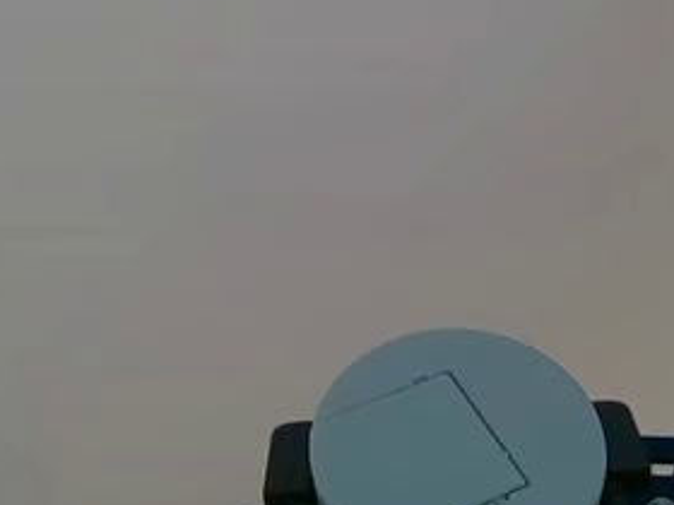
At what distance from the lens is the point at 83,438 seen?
0.45m

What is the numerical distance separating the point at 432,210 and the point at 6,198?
232 mm

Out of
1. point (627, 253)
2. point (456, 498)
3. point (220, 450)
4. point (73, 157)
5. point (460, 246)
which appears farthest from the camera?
point (627, 253)

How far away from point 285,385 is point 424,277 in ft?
0.34

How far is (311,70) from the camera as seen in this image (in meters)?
0.50

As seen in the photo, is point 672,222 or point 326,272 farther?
point 672,222

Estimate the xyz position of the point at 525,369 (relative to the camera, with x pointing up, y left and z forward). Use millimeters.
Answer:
(-21, -35, 177)

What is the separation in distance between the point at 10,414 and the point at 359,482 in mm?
299

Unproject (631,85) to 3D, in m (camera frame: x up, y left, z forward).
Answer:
(0.114, -0.202, 0.629)

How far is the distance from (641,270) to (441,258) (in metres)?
0.17

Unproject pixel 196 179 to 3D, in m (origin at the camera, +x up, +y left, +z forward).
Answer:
(0.037, 0.068, 0.470)

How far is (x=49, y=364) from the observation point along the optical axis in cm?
43.8

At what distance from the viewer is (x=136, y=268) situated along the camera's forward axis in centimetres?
45.6

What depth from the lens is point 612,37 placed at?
24.28 inches

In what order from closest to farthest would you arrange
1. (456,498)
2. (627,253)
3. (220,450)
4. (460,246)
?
1. (456,498)
2. (220,450)
3. (460,246)
4. (627,253)

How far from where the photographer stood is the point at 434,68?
541 mm

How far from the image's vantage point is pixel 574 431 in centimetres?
16.9

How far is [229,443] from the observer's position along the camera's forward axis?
0.49 meters

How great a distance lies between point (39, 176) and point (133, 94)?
5.7cm

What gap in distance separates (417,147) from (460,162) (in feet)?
0.11

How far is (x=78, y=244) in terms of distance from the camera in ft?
1.45

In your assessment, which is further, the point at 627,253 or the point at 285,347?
the point at 627,253

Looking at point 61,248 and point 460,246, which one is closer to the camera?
point 61,248
